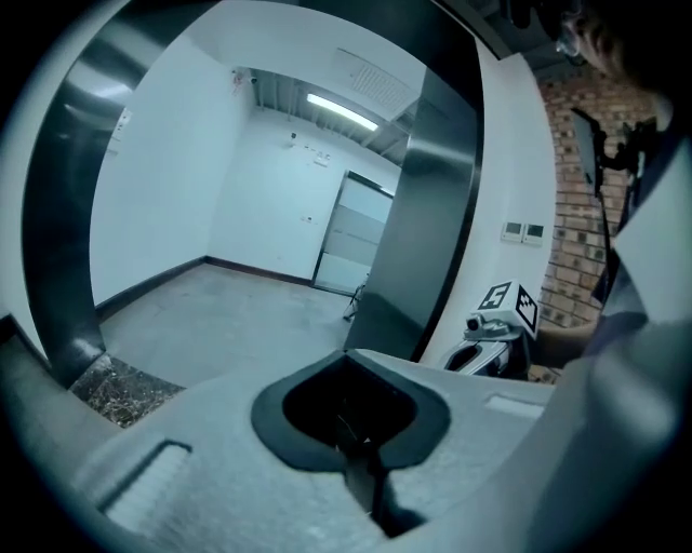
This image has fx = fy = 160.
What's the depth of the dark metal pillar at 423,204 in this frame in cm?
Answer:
59
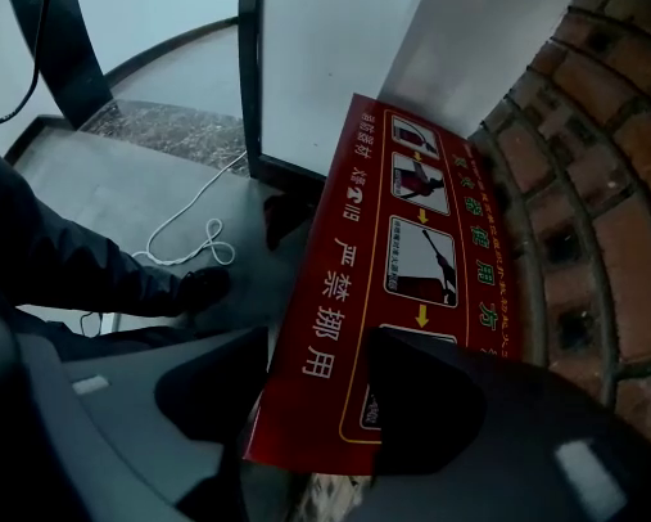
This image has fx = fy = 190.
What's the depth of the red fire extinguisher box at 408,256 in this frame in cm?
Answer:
14
